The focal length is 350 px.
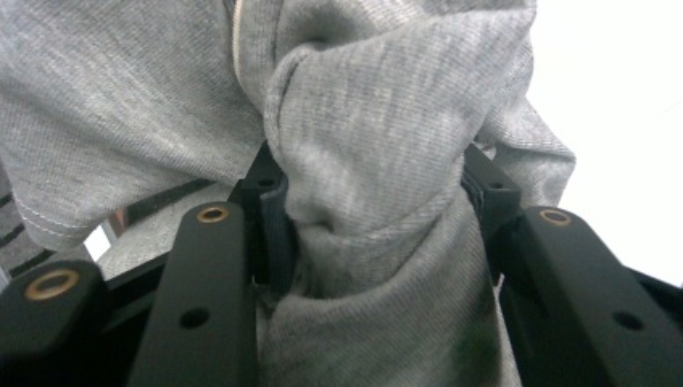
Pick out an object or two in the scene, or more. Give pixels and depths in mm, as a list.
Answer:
- soft grey knitted cotton garment (379, 162): 72 mm

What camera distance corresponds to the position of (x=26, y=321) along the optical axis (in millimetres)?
53

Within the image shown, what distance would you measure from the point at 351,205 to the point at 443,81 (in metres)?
0.031

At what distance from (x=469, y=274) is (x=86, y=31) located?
11.4 centimetres

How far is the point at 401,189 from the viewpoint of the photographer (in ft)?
0.238

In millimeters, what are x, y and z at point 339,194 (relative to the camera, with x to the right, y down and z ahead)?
(-1, 0, 74)

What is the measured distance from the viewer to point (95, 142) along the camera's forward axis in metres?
0.100

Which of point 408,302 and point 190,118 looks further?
point 190,118

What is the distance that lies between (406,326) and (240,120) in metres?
0.075

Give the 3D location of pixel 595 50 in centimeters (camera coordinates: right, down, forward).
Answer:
(19.2, -10.8, 26.2)

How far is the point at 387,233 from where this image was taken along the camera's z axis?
73 millimetres

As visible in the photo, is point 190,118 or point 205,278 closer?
point 205,278

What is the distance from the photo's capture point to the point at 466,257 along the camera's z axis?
81mm

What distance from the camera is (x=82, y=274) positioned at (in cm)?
6.2

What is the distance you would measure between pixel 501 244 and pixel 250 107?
0.079 m

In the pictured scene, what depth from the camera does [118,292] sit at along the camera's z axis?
6.9 centimetres

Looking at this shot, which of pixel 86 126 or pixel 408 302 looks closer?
pixel 408 302

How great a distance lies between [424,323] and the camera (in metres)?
0.077
